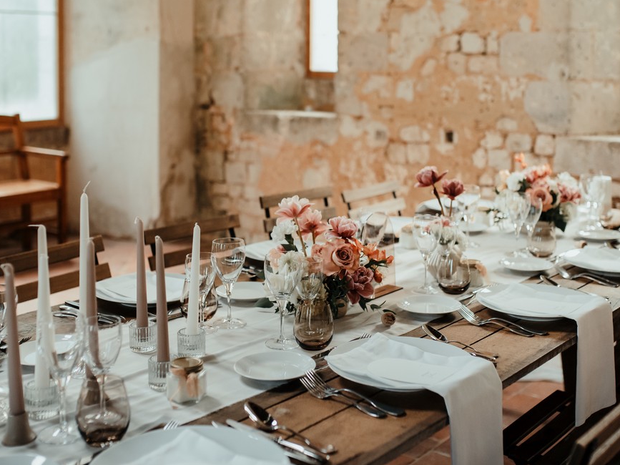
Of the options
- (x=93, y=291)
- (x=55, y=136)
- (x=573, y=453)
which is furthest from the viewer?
(x=55, y=136)

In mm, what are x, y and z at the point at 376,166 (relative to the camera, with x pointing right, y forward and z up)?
(471, 6064, 468)

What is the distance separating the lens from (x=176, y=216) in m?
6.89

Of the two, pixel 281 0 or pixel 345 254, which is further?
pixel 281 0

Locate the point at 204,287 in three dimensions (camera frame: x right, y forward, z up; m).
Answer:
(-0.28, 2.29, -0.15)

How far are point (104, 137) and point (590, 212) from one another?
14.2 feet

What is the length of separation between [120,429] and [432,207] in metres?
2.61

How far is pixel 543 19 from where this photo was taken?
16.7 feet

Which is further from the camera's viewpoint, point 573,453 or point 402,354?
point 402,354

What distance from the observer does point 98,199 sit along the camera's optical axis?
23.0 ft

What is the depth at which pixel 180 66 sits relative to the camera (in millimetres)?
6704

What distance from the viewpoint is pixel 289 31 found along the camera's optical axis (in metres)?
6.63

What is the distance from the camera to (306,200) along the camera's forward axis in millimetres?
2396

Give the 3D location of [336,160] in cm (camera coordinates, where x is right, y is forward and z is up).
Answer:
(19, 619, 52)

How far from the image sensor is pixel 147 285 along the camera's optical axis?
2696mm

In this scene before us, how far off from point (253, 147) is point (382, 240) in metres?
3.85

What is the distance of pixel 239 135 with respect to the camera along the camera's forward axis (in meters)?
6.66

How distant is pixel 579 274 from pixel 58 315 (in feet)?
5.90

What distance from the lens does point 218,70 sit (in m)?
6.73

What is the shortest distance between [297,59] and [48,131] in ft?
6.85

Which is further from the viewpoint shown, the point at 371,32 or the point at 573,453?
the point at 371,32

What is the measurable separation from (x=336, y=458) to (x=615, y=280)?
1702mm

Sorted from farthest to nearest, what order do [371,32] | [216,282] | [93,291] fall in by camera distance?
[371,32] → [216,282] → [93,291]
